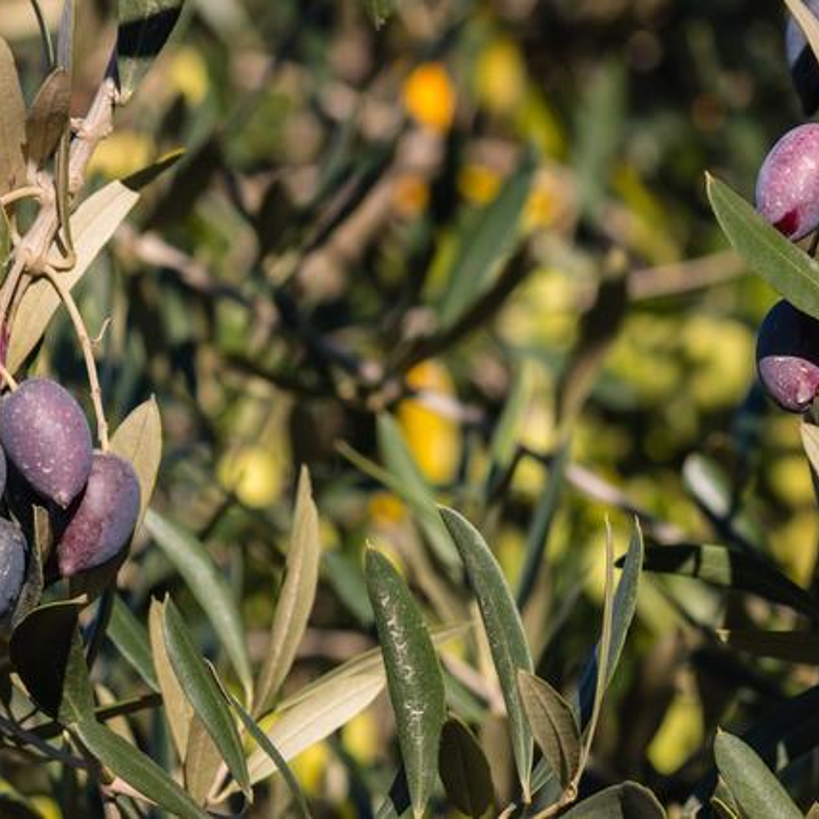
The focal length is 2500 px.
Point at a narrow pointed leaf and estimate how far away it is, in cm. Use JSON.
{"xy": [497, 630], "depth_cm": 44.7}
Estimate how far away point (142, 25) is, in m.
0.473
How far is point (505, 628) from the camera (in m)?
0.447
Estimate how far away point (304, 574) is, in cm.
49.5
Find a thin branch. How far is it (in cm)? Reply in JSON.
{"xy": [85, 353], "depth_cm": 43.5}
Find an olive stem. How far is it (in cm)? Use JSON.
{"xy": [52, 215], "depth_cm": 44.2}
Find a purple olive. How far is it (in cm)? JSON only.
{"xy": [46, 438], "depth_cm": 41.7}
